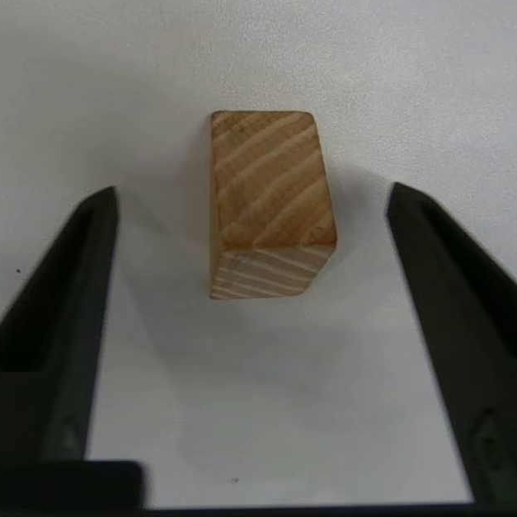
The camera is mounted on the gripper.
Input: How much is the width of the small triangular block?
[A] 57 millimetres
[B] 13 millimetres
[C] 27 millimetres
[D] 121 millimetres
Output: C
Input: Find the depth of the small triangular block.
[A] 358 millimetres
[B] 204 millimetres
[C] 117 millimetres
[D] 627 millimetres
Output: C
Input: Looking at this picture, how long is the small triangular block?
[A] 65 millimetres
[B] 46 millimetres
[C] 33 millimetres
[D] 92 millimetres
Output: B
